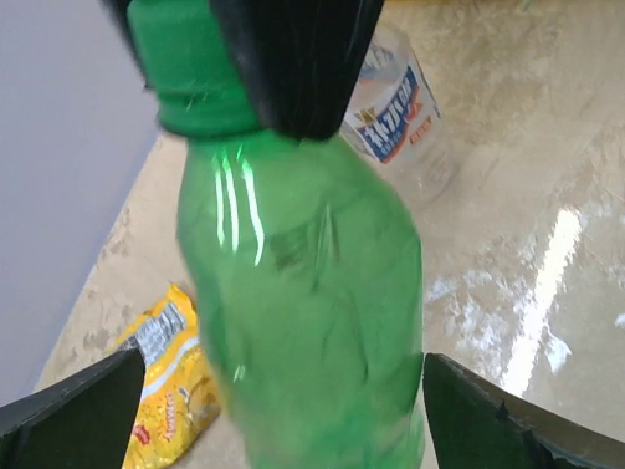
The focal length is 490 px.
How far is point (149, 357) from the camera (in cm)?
51.8
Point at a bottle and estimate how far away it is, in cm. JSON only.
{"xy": [301, 246], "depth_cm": 8.8}
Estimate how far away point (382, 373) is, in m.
0.11
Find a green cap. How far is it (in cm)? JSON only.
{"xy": [190, 72], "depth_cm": 7.1}
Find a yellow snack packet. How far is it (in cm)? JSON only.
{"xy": [179, 403], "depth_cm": 46.9}
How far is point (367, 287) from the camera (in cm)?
9.6
